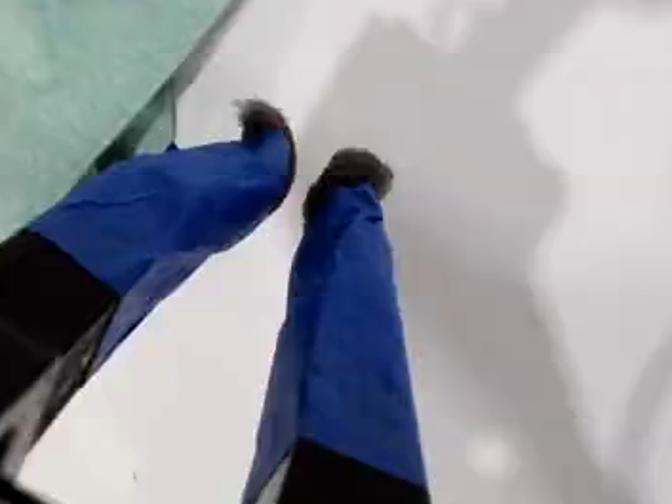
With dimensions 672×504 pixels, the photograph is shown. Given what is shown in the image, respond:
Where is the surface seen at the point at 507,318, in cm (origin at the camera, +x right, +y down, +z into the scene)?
(4.3, 1.7, 23.6)

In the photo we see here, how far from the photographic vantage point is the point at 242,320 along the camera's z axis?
11.42 inches

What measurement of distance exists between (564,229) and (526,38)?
45mm

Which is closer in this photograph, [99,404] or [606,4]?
[606,4]

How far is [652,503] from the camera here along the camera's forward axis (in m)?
0.233

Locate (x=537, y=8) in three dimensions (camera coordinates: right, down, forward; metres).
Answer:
(0.046, -0.055, 0.213)

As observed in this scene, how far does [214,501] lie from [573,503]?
119mm

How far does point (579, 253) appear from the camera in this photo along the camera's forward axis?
0.730 ft

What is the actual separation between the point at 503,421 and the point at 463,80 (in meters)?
0.088

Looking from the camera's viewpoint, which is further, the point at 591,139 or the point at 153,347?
the point at 153,347

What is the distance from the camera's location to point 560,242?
224mm

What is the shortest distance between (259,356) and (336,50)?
10.1 centimetres

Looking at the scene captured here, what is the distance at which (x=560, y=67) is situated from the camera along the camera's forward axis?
0.214m

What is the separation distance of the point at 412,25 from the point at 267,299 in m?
0.098

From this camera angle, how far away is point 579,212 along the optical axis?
22.0cm

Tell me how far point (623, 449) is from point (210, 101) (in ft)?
0.464

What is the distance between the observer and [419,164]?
0.774 ft

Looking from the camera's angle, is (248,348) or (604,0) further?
(248,348)

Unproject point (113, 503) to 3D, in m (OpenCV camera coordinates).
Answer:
(-0.078, 0.088, 0.327)

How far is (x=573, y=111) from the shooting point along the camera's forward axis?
0.705 ft

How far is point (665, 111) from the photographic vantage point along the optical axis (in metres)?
0.206
